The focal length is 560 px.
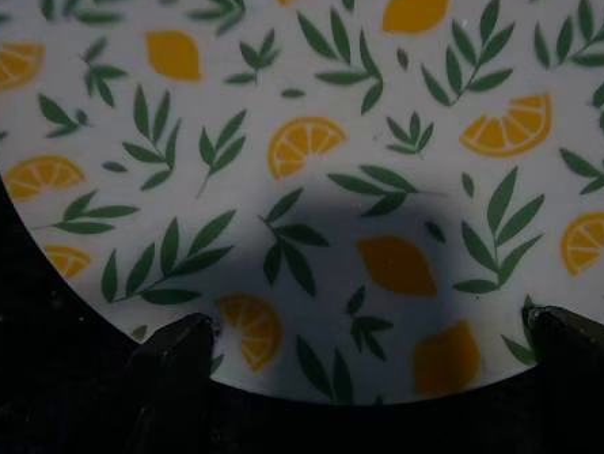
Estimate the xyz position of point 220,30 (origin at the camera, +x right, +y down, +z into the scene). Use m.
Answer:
(-0.021, -0.051, 0.142)

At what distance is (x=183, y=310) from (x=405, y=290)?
0.156ft

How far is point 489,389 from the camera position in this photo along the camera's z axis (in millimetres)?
110

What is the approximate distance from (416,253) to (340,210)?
0.064ft

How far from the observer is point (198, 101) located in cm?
13.7

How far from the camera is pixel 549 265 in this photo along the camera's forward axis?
116 mm

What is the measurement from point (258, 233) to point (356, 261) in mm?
23

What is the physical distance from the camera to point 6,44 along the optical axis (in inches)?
5.71

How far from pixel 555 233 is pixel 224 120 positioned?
0.082 metres

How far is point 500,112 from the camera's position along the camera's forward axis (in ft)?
0.424

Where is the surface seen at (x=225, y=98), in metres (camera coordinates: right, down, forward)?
(-0.019, -0.032, 0.137)

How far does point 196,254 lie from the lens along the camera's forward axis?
0.407 ft

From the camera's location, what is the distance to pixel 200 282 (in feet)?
0.399

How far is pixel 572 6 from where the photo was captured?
0.135m

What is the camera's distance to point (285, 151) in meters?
0.131

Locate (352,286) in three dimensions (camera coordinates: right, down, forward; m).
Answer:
(0.011, 0.013, 0.118)

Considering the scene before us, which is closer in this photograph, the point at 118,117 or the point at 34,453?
the point at 34,453

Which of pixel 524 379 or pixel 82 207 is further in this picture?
pixel 82 207

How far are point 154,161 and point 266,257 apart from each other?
0.037 m
